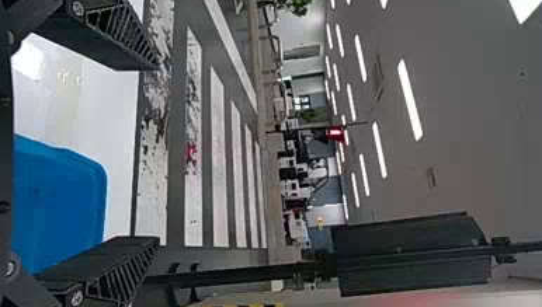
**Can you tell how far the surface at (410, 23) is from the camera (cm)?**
Roughly 413 cm

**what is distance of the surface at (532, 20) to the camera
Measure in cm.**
Roughly 201 cm

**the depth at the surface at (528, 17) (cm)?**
Roughly 205 cm

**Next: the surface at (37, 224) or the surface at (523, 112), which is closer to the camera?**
The surface at (37, 224)

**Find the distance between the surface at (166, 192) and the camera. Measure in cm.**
Roughly 228 cm

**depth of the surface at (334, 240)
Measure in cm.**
Roughly 154 cm

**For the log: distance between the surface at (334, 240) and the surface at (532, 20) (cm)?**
Roughly 199 cm

